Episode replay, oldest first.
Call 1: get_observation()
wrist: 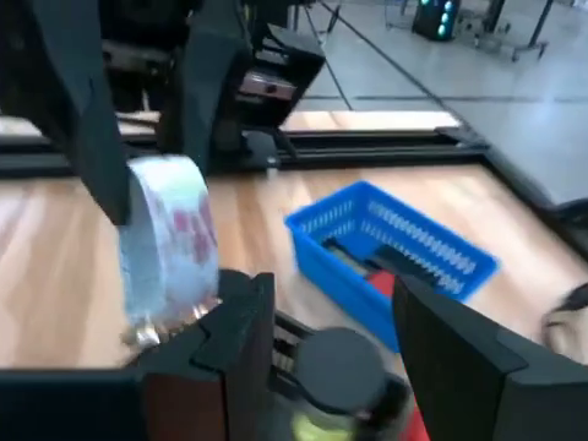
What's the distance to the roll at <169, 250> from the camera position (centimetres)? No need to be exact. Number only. 12
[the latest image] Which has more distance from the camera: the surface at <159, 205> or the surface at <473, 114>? surface at <473, 114>
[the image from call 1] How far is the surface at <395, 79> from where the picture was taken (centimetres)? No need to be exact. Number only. 350
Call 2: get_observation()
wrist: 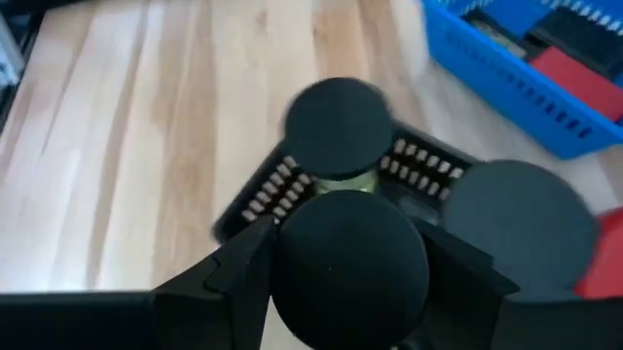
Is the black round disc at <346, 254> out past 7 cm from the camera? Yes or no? Yes
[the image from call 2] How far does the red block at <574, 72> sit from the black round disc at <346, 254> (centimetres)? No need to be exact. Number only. 22
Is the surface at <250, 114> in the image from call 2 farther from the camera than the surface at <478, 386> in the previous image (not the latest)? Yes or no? Yes
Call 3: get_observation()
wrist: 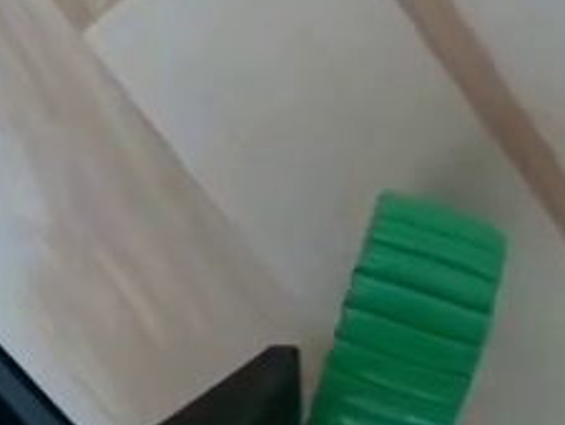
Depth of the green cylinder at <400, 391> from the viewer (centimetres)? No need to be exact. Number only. 11
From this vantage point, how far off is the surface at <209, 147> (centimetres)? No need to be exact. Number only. 14
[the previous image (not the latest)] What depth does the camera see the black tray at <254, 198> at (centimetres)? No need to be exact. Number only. 18
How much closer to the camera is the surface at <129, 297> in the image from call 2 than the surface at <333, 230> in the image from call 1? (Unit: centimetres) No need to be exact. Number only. 37
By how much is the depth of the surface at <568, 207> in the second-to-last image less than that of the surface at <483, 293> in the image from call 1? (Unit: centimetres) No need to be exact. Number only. 28
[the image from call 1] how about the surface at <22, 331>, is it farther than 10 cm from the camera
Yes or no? Yes
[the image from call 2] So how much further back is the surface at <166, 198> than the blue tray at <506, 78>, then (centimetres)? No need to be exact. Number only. 6
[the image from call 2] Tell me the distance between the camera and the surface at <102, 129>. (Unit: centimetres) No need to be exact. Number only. 29
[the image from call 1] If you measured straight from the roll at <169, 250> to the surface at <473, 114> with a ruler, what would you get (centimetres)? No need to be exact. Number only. 332
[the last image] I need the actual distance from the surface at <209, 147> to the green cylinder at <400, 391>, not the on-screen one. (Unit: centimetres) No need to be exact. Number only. 5
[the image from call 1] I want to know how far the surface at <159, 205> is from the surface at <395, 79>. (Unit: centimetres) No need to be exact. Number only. 371
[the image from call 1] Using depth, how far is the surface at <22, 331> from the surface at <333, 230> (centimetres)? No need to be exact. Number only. 28
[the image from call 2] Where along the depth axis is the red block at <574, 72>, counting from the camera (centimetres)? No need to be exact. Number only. 21
